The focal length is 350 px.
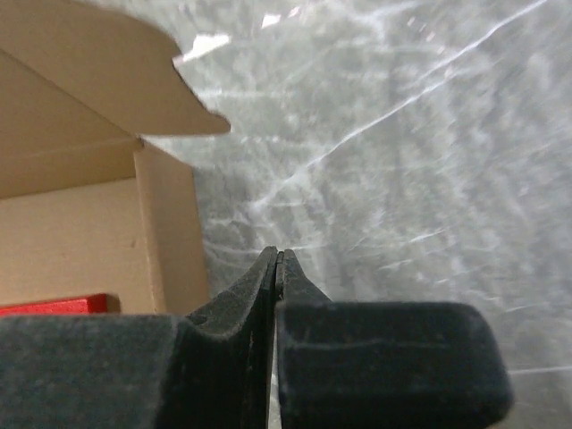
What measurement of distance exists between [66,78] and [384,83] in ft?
0.481

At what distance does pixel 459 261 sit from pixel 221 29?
0.585ft

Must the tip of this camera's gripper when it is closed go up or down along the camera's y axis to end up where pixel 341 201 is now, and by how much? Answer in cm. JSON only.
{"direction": "up", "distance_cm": 2.2}

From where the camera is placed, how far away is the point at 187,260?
6.63 inches

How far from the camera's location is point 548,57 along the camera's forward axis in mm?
180

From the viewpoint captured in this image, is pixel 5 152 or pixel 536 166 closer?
pixel 5 152

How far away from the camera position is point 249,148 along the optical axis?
19.0 centimetres

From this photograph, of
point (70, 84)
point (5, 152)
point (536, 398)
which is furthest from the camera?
point (536, 398)

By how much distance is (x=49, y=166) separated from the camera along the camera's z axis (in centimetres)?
15.8

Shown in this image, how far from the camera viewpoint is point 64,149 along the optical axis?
14.1cm

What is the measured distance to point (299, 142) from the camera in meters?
0.188

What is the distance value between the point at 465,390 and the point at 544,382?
197 mm

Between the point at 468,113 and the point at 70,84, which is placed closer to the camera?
the point at 70,84

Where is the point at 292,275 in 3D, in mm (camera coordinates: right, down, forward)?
(0, 20, 108)

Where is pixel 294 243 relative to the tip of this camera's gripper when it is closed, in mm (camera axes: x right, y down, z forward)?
(4, 0, 37)

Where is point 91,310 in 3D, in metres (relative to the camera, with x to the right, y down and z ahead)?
(-0.103, 0.050, 0.178)

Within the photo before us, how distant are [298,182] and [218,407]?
5.80 inches

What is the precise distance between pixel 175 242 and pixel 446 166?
0.140 meters

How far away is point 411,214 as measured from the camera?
0.599 feet

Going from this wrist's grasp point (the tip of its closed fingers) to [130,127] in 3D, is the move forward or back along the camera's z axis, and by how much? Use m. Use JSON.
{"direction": "back", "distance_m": 0.028}

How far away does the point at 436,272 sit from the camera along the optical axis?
0.593 feet

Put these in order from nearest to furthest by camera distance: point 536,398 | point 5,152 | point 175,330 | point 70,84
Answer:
point 175,330
point 70,84
point 5,152
point 536,398

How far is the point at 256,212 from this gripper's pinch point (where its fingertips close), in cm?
4.6

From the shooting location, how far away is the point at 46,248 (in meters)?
0.196

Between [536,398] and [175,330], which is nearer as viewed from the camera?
[175,330]

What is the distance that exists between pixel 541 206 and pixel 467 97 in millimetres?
67

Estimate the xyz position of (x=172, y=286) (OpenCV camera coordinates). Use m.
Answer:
(-0.051, 0.032, 0.149)
